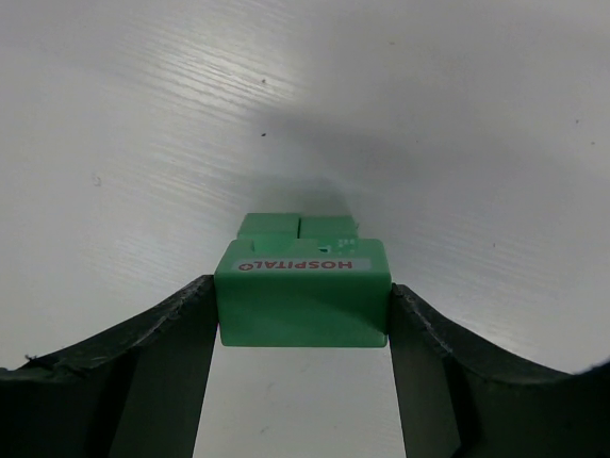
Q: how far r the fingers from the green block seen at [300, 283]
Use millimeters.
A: 11
